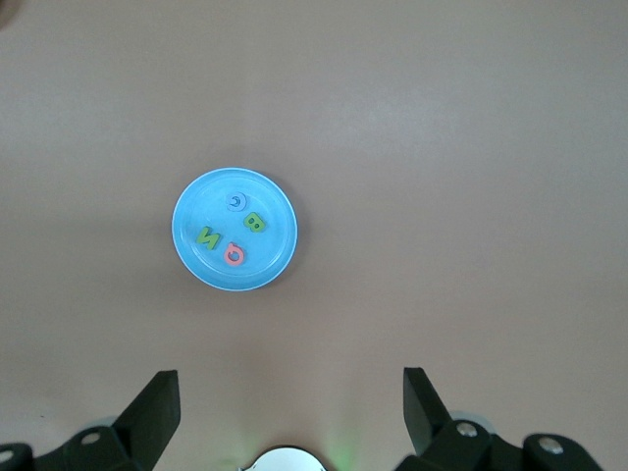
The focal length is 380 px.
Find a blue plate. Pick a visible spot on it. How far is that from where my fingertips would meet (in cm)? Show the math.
Where the fingertips would meet: at (291, 375), depth ~ 16.4 cm
Blue plate: at (234, 220), depth ~ 61.6 cm
Forward = object depth - fingertip depth = 61.6 - 16.4 = 45.2 cm
Right of the fingertips ~ -12.2 cm
Down from the fingertips ~ -8.7 cm
Distance = sqrt(forward**2 + right**2 + down**2) = sqrt(45.2**2 + (-12.2)**2 + (-8.7)**2) = 47.6 cm
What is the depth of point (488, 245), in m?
0.620
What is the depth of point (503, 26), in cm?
55.8
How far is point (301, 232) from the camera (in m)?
0.622
